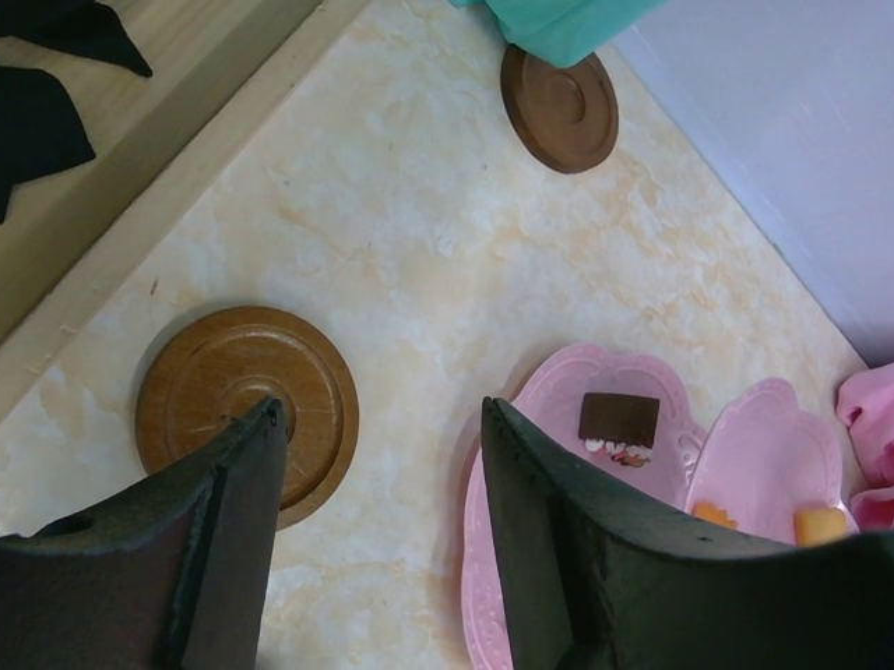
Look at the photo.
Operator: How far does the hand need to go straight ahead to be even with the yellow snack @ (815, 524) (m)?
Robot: 0.058 m
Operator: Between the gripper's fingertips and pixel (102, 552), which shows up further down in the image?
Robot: pixel (102, 552)
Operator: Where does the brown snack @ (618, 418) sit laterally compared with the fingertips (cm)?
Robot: right 15.2 cm
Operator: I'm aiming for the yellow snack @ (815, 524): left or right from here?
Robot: right
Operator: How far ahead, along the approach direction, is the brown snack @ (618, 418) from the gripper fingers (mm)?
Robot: 130 mm
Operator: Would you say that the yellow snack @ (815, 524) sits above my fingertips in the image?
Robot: no
